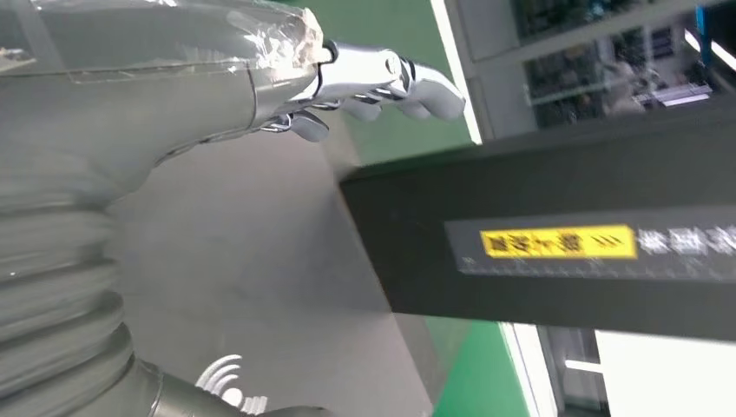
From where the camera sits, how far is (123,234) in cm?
18.6

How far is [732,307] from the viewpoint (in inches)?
7.87

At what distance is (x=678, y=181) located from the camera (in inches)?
7.32

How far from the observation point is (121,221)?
186mm

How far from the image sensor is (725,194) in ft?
0.584

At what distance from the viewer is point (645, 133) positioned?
0.606 feet

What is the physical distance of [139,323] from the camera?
188 mm
